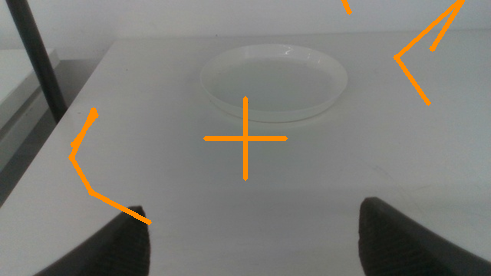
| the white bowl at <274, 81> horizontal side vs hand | Right. |
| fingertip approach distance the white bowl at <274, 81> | 0.359 metres. |
